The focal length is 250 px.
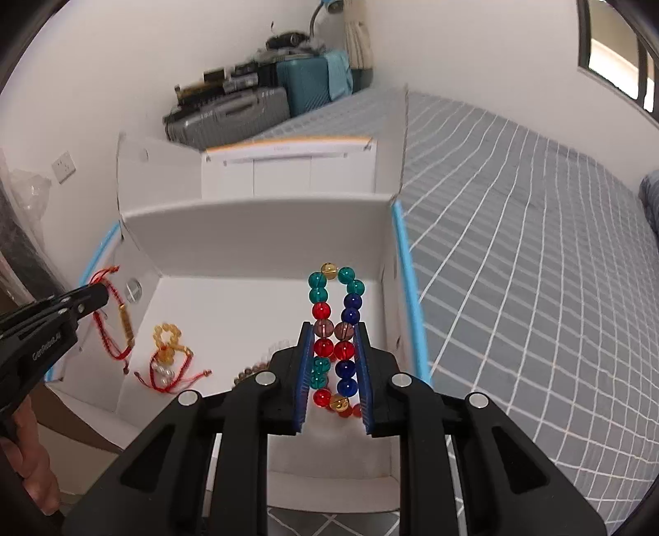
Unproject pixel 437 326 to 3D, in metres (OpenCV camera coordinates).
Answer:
(0.112, 0.064, 0.262)

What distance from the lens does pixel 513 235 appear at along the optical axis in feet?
1.23

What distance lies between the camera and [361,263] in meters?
0.28

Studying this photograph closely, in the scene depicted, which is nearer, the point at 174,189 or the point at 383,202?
the point at 383,202

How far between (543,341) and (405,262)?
0.794ft

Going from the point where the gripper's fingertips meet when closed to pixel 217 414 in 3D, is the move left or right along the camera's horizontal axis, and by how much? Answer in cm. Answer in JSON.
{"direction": "left", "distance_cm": 3.7}

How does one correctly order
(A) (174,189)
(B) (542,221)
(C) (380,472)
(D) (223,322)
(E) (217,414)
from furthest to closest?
(B) (542,221)
(A) (174,189)
(D) (223,322)
(C) (380,472)
(E) (217,414)

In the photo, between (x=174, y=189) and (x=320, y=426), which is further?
(x=174, y=189)

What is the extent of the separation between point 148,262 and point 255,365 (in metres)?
0.22

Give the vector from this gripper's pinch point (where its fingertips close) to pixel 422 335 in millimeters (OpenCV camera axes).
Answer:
(49, 2, 9)

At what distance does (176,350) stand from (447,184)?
564 mm

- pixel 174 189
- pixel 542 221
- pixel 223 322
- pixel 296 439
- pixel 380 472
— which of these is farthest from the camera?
pixel 542 221

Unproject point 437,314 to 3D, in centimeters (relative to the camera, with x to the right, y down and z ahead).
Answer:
(11.6, 5.3, 27.2)

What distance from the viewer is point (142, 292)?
27.9 centimetres

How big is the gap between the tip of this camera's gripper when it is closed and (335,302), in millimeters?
156

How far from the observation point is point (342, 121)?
2.484ft

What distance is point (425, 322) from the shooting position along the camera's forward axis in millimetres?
266

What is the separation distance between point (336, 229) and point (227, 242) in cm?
12.5

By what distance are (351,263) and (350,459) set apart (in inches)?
8.06

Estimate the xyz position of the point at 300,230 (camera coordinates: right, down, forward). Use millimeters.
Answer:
(-37, -38, 252)

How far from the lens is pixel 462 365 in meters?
0.23

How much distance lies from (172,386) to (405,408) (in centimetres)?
26.9

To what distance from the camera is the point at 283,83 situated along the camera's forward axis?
797 millimetres

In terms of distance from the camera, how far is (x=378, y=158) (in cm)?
40.7

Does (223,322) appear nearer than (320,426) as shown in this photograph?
No

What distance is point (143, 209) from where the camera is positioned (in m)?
0.23

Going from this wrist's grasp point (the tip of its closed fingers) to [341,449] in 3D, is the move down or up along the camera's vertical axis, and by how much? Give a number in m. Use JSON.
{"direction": "down", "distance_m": 0.125}
